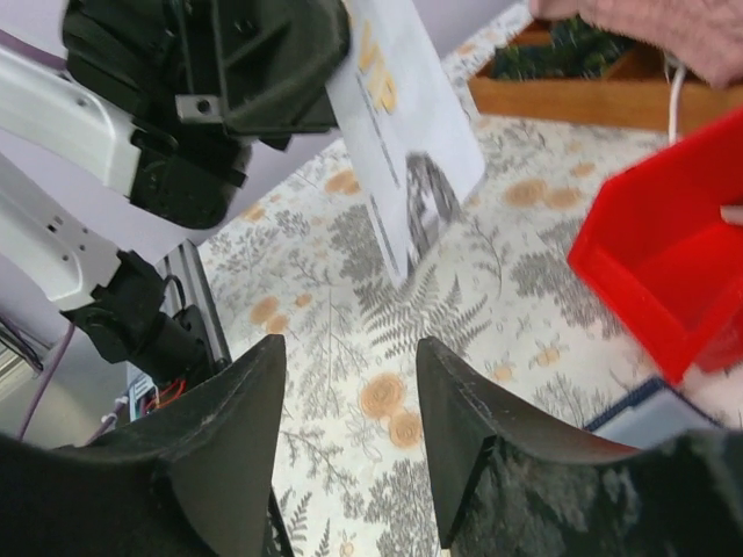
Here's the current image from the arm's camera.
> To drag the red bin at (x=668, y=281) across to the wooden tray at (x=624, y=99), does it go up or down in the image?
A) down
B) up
B
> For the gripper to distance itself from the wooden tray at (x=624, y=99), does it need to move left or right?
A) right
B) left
B
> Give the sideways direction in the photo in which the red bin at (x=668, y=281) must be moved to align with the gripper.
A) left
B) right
A
